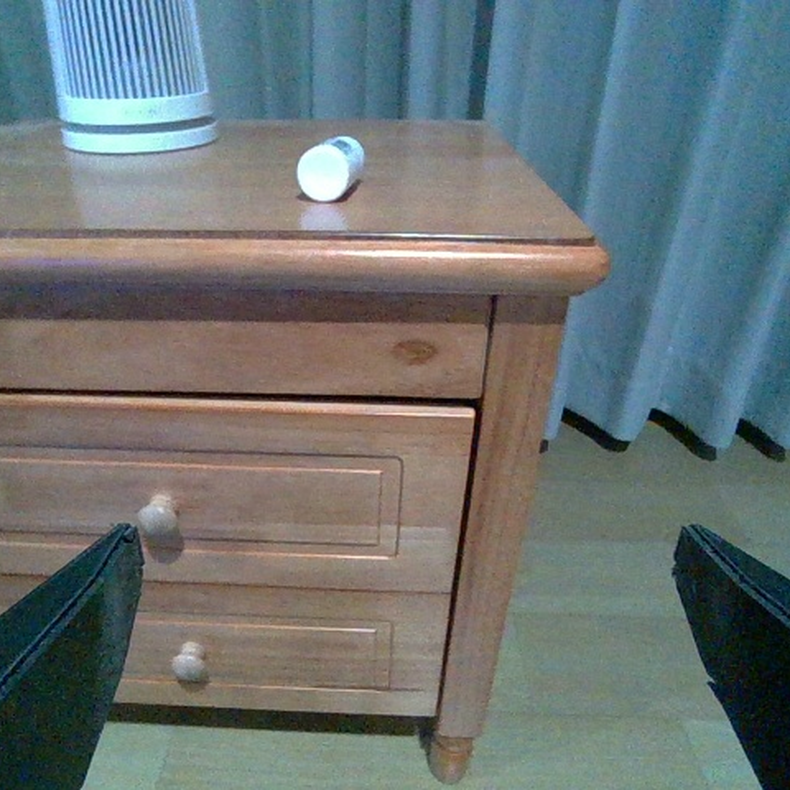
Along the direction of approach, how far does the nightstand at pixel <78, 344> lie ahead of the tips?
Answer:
About 9.7 inches along the axis.
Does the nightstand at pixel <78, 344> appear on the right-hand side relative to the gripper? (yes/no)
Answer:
No
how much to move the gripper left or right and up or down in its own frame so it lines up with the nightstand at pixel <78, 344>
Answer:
The gripper should go 6.2 inches left and 3.2 inches down.
